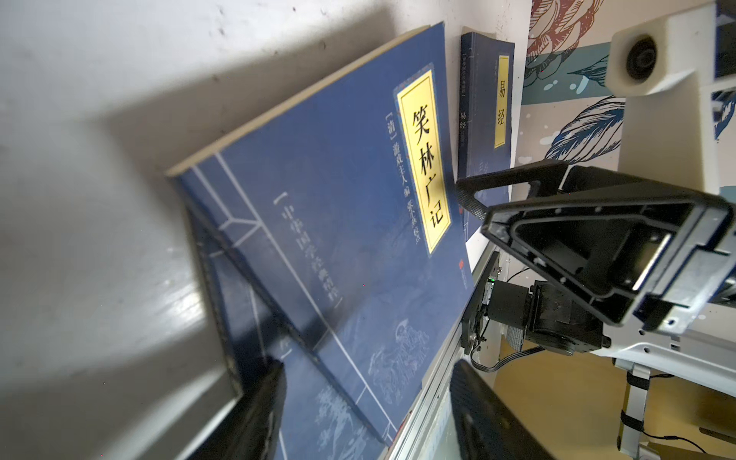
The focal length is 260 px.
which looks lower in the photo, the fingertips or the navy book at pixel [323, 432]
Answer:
the navy book at pixel [323, 432]
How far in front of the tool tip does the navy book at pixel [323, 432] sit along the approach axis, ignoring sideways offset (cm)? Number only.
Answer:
0.8
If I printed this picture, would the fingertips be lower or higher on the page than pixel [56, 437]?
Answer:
higher
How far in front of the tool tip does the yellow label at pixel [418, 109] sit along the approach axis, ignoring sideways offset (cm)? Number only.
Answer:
7.3
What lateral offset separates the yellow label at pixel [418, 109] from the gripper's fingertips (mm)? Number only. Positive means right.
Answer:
+27
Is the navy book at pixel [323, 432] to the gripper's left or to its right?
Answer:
left
